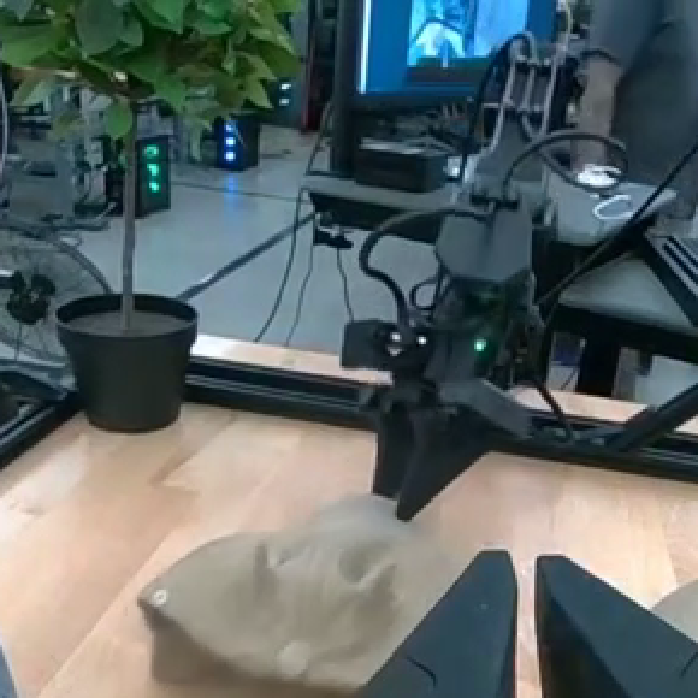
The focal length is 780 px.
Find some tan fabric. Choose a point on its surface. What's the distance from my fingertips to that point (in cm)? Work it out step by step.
Where the fingertips would meet: at (514, 578), depth ≈ 11.0 cm
Tan fabric: at (287, 605), depth ≈ 43.5 cm
Ahead = object depth - fingertip depth = 43.5 - 11.0 = 32.5 cm
Right of the fingertips ≈ -9.6 cm
Down from the fingertips ≈ 7.2 cm
Distance = sqrt(ahead^2 + right^2 + down^2) = sqrt(32.5^2 + (-9.6)^2 + 7.2^2) = 34.6 cm
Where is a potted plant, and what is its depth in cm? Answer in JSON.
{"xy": [198, 56], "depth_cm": 54.9}
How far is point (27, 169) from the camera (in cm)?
446.9
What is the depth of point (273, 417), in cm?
76.4
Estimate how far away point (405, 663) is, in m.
0.073
